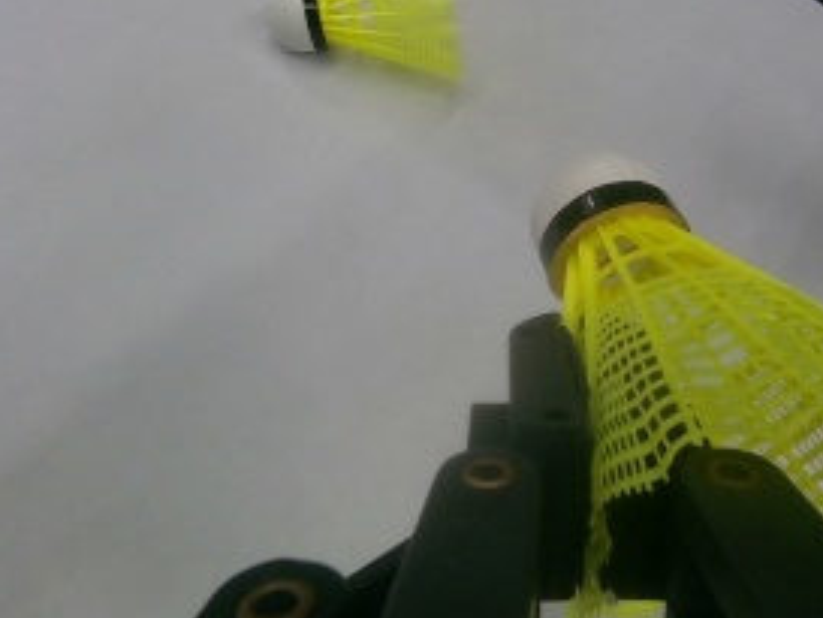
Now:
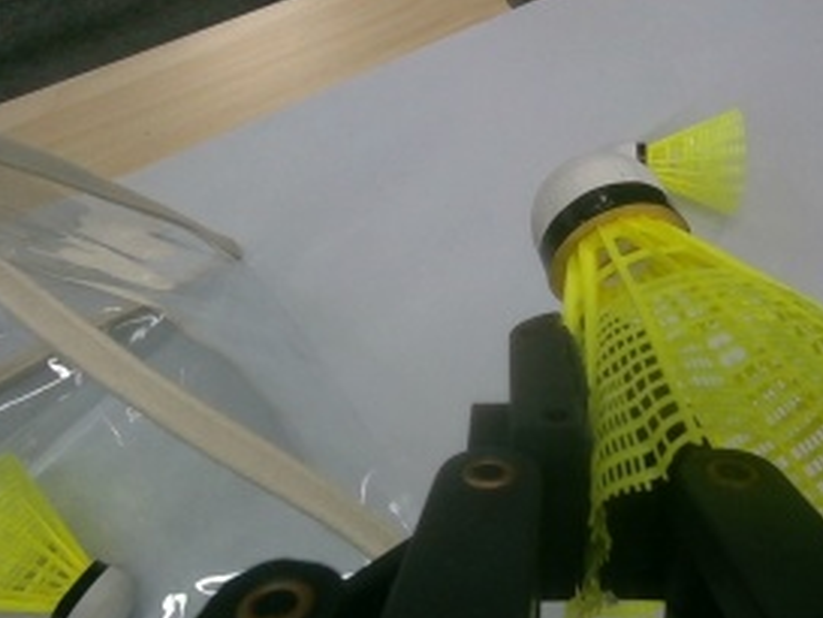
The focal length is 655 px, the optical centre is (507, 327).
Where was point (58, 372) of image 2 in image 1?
out of view
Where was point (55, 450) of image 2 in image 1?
out of view
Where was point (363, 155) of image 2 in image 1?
out of view
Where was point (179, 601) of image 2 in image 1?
out of view
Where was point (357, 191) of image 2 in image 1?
out of view
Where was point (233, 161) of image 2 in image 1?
out of view
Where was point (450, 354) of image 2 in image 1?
out of view
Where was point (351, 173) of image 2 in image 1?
out of view
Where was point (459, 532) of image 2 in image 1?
on the gripper
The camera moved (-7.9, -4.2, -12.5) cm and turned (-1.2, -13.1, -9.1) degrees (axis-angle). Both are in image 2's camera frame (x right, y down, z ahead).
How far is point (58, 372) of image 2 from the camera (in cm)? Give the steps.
Same point in image 1: out of view, so can't triangulate
Depth by eye ≈ 31.4 cm
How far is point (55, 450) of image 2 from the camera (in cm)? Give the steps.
Same point in image 1: out of view, so can't triangulate
Depth by eye ≈ 30.3 cm
